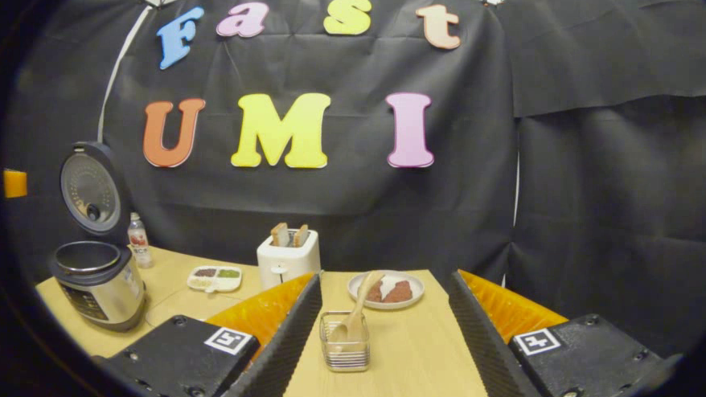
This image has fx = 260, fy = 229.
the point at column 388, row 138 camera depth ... 88.3 cm.
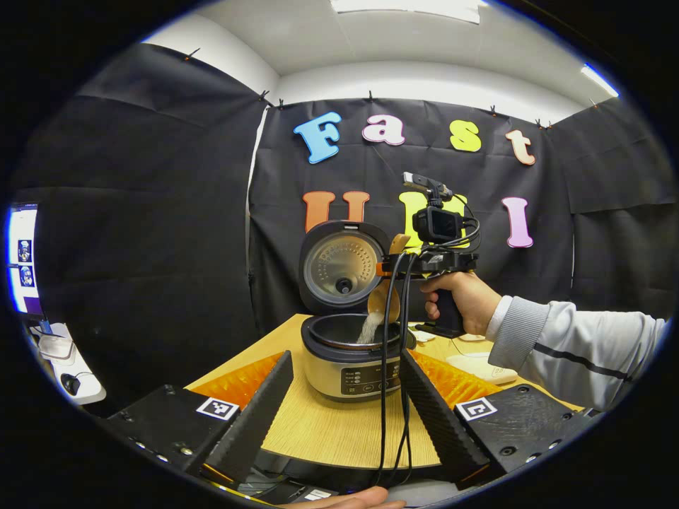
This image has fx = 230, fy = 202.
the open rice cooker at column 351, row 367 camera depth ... 31.9 cm.
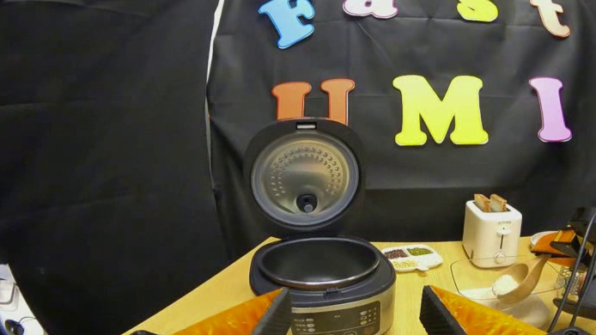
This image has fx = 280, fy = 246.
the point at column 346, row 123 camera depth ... 93.6 cm.
